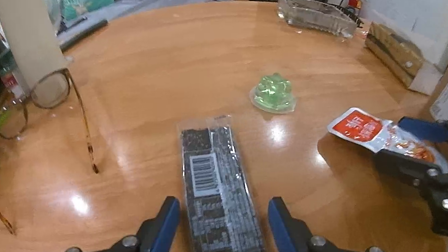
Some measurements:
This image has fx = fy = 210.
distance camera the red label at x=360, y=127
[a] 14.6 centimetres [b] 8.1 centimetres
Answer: a
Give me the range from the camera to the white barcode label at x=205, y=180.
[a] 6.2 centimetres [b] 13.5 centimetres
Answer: b
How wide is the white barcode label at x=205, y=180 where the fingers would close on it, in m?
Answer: 0.018 metres
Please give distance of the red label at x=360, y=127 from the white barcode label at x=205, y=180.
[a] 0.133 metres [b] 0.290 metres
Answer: a
